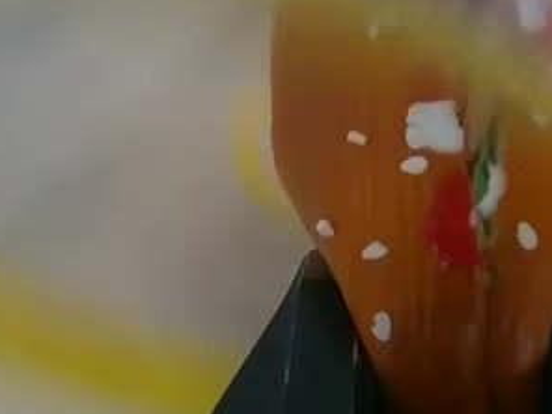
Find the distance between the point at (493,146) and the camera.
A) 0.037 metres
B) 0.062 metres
B)
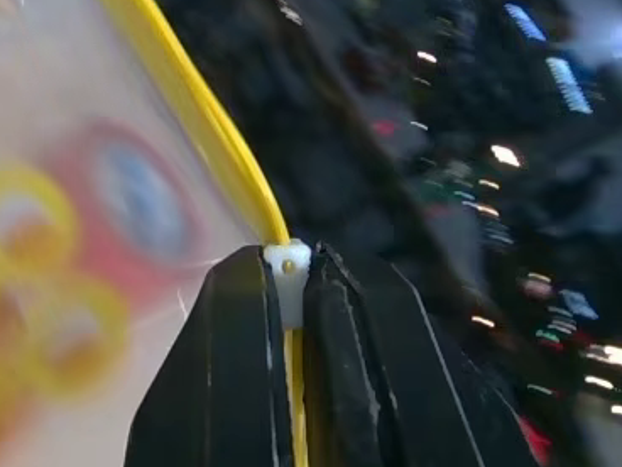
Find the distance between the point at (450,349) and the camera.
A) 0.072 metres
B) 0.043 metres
A)
